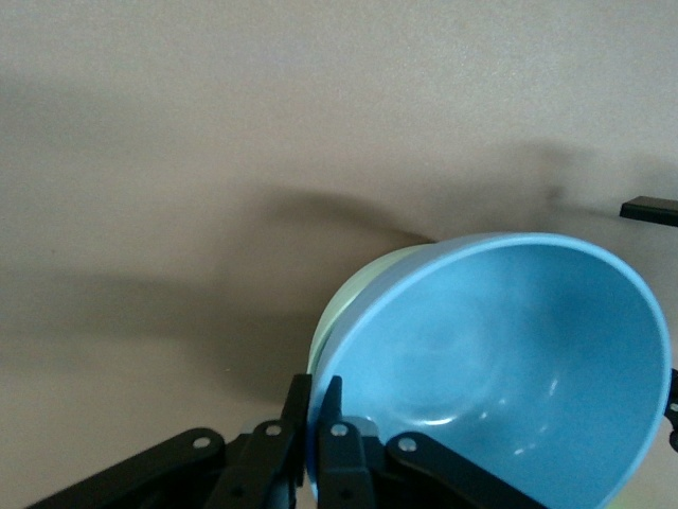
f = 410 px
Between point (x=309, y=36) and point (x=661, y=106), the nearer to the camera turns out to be point (x=309, y=36).
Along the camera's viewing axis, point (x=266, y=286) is 23 cm out.
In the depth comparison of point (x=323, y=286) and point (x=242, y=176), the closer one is point (x=242, y=176).
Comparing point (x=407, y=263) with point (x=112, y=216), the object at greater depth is point (x=112, y=216).
